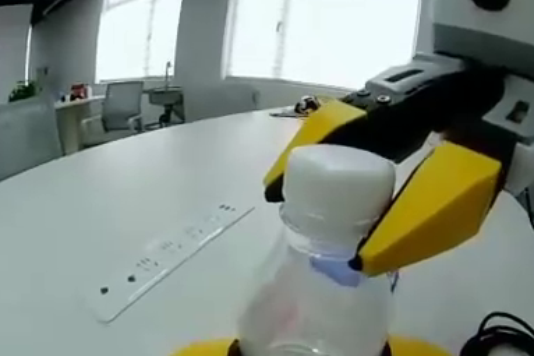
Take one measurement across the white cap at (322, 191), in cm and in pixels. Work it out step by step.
Actual size ~ 2.9 cm
Edge pixels: (283, 185), (387, 203)
Size in the image = sqrt((387 - 283)**2 + (203 - 185)**2) = 106 px
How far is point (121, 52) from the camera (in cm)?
282.3
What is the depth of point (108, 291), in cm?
23.5
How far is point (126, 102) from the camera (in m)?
2.30
